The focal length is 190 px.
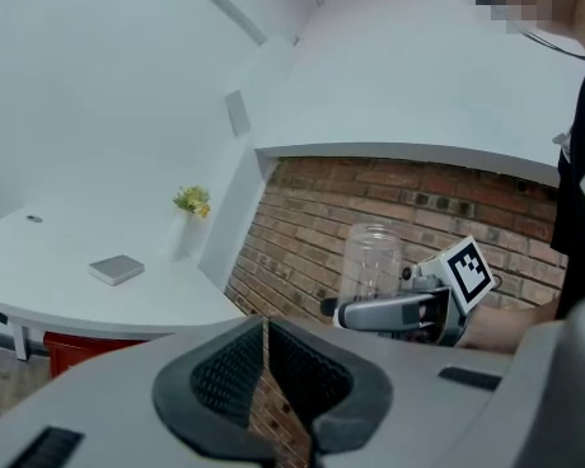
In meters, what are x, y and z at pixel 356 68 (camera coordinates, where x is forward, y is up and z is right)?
(0.658, 0.707, 0.298)

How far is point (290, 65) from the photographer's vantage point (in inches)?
35.97

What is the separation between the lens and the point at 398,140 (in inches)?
20.05

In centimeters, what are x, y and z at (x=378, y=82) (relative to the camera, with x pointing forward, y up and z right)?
(58.6, 56.4, 34.0)

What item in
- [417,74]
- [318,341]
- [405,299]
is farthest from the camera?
[417,74]

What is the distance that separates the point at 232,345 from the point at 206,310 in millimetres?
516

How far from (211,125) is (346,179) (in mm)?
708

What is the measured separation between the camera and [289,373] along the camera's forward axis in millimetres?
87

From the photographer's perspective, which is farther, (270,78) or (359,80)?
(270,78)

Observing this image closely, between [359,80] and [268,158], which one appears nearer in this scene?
[359,80]

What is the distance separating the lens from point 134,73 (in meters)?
0.485

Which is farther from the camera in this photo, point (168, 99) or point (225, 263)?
point (225, 263)

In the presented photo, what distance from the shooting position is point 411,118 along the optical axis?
19.52 inches

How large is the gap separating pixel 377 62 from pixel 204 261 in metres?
1.183

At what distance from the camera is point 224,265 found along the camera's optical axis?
0.959 m

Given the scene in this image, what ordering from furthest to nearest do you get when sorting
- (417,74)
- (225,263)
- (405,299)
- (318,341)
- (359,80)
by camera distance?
(225,263)
(359,80)
(417,74)
(405,299)
(318,341)

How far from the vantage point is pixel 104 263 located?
39.3 centimetres

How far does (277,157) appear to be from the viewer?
1006mm

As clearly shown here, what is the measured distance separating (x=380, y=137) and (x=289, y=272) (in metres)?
0.593

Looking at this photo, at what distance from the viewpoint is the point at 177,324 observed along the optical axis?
1.237ft

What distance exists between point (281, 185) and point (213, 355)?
929 millimetres

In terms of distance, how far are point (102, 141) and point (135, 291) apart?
0.629 metres

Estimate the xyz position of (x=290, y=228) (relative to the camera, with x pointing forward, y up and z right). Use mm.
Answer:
(842, 25, -8)
